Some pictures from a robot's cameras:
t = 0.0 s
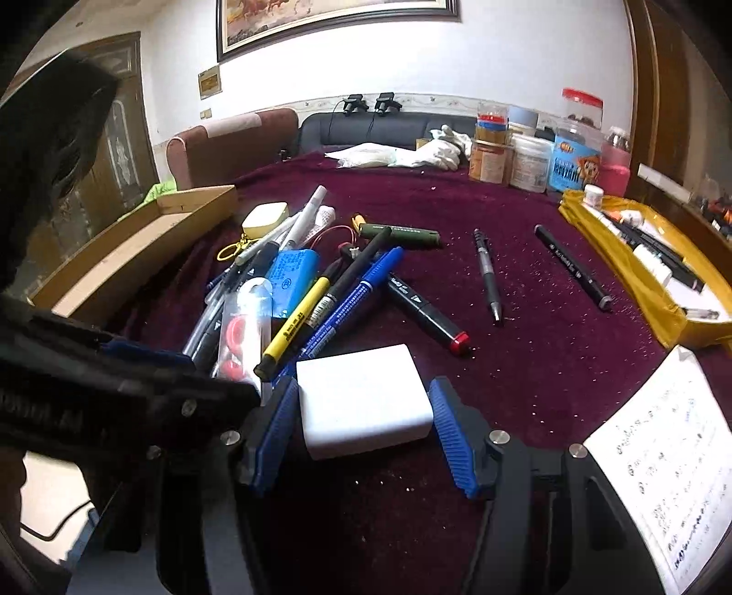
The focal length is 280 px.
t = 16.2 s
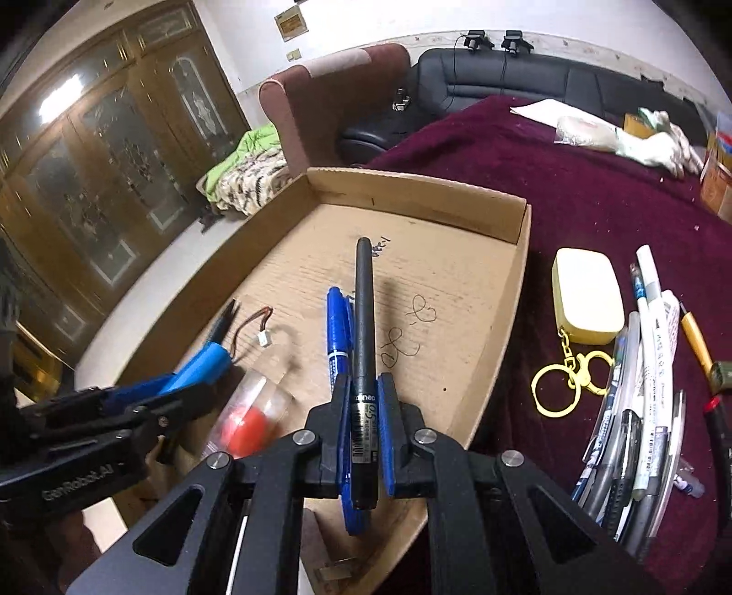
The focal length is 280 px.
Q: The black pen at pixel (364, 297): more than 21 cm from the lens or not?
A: No.
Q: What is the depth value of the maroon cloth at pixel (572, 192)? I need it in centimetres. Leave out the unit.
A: 21.5
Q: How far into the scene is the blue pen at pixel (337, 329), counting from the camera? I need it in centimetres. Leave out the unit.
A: 15.5
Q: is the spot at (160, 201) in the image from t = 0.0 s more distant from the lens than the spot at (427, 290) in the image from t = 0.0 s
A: Yes.
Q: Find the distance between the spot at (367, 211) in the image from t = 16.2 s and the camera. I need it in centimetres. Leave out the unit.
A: 24.3
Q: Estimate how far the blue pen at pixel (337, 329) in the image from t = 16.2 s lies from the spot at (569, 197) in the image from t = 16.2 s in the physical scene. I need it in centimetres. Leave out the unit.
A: 25.8
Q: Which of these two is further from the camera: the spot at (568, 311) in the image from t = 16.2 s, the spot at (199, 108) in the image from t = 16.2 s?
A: spot at (199, 108) in the image from t = 16.2 s
